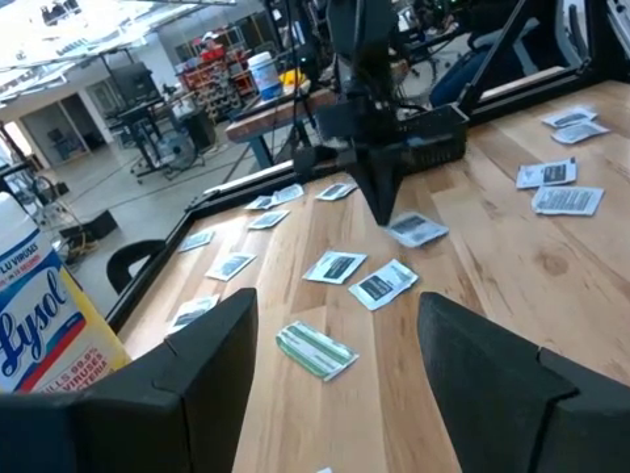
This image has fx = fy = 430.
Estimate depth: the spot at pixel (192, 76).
474.9 cm.
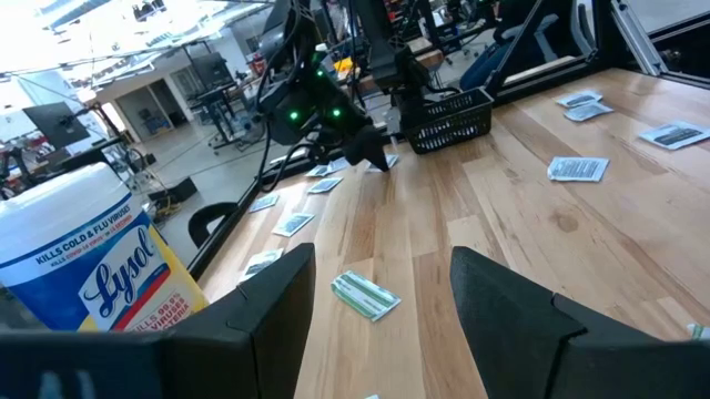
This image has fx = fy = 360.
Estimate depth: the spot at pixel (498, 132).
63.0 cm.
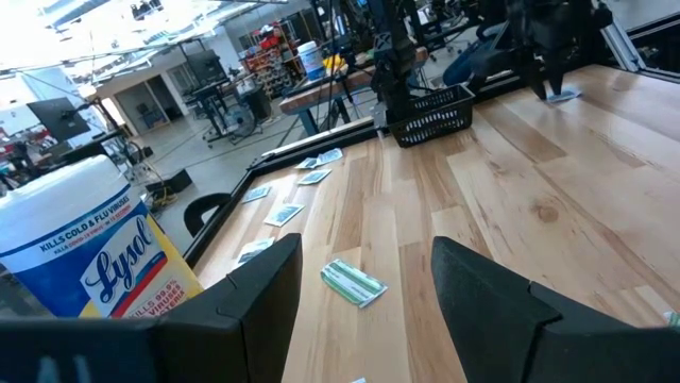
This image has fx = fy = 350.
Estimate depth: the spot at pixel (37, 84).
400.0 cm.
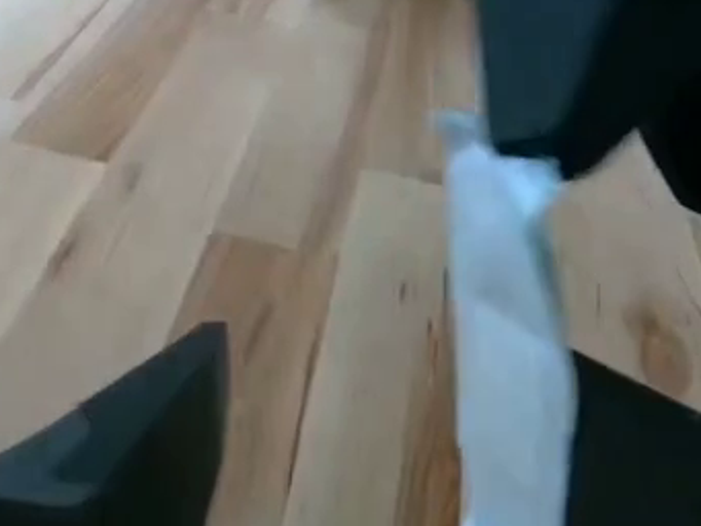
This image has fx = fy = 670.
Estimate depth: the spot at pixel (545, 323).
9.1 cm.
